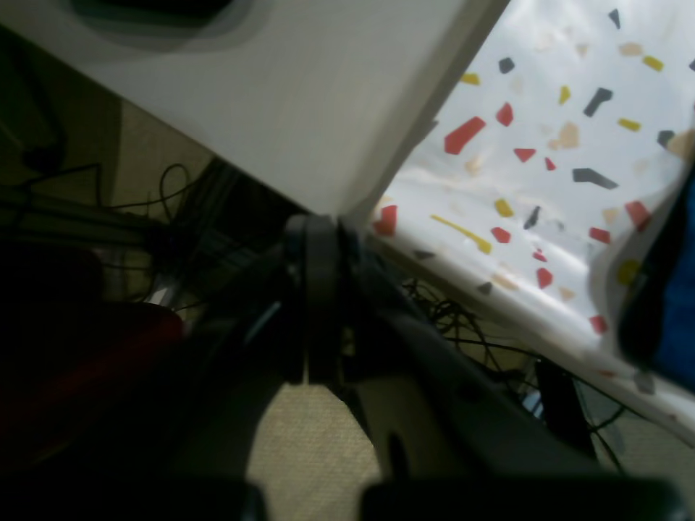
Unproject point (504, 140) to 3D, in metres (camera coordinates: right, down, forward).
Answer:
(0.071, -0.055, 0.186)

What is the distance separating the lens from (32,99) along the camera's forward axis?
3.161ft

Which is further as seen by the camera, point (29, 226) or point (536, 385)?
point (536, 385)

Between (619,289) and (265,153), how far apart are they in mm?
176

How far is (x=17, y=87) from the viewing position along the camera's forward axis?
96.3 centimetres

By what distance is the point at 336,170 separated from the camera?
19.6 centimetres

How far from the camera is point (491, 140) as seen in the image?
185 millimetres

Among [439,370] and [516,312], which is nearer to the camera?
[439,370]

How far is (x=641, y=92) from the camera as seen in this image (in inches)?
7.48

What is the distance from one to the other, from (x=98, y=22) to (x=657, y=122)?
0.284 meters

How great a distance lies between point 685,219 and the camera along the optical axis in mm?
187

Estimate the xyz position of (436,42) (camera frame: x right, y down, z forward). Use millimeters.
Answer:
(43, -107, 197)

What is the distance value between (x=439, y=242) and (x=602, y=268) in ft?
0.259

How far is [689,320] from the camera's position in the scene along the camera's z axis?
0.179 metres

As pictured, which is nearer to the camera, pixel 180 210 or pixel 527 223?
pixel 527 223

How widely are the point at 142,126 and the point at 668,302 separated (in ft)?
3.518

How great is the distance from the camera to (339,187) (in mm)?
196

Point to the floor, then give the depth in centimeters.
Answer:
[302, 435], 98.3 centimeters
